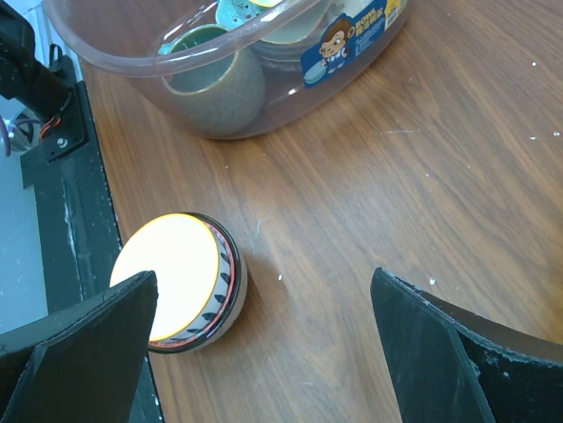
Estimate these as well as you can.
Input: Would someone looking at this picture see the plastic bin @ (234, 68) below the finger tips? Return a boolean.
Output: False.
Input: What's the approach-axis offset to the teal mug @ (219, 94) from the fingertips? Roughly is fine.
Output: Still 26 cm.
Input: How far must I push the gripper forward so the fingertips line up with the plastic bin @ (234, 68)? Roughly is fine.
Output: Estimated 24 cm.
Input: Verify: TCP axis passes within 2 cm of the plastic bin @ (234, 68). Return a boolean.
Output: False
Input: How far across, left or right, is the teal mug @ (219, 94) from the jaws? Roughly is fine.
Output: About 5 cm left.
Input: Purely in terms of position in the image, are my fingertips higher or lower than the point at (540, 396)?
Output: The fingertips are higher in the image.
